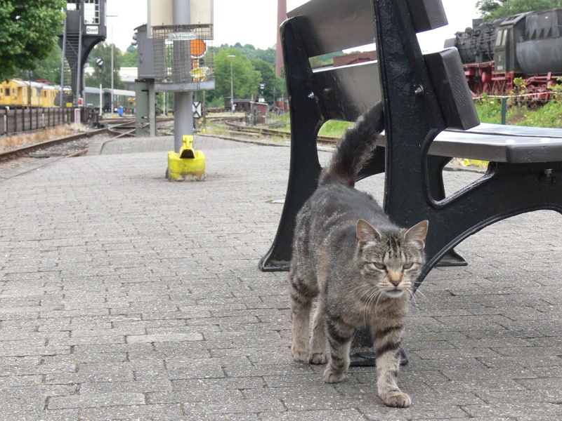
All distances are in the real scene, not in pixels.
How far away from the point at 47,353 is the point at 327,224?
5.34 feet

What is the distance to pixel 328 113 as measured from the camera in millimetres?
5840

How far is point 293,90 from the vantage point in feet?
18.9

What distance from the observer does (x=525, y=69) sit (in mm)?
31141

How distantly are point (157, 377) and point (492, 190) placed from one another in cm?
199

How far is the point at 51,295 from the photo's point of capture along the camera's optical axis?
17.5 feet

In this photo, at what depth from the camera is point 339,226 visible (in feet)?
12.3

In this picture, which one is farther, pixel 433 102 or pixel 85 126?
pixel 85 126

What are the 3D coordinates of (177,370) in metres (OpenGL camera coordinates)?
(-0.51, -0.79, -3.77)

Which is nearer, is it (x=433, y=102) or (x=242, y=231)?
(x=433, y=102)

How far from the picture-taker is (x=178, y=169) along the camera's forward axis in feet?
42.0

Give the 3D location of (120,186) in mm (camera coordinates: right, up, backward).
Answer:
(-2589, 391, -12375)

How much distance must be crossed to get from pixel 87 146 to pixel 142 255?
2271 cm

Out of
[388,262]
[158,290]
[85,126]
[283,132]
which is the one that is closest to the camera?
[388,262]

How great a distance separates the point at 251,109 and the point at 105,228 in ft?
151

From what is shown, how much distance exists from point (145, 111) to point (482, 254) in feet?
101

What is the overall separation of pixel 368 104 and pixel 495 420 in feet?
7.79

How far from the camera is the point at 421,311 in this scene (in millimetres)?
4891

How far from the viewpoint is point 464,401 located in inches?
131

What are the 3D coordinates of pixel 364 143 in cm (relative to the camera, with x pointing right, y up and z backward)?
(45, 36, -410)

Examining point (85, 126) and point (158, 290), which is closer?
point (158, 290)

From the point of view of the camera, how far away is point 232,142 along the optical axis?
2414cm

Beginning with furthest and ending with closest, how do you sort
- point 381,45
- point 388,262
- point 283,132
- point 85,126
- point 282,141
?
point 85,126, point 283,132, point 282,141, point 381,45, point 388,262
